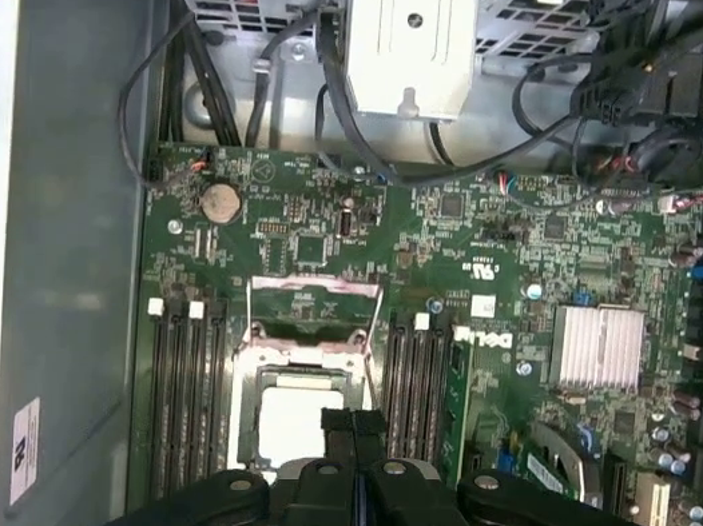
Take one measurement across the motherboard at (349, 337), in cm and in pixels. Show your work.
True span: about 30.5 cm
Edges: (138, 325), (682, 357)
Span in pixels = sqrt((682 - 138)^2 + (357 - 325)^2) = 545 px
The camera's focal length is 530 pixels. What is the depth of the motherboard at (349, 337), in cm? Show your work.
Depth = focal length * true span / span in pixels = 530 * 30.5 / 545 = 29.7 cm
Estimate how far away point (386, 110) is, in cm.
20.2
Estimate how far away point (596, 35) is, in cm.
24.6
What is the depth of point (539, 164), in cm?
30.1
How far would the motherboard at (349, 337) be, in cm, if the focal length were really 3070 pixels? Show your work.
Depth = focal length * true span / span in pixels = 3070 * 30.5 / 545 = 171.8 cm
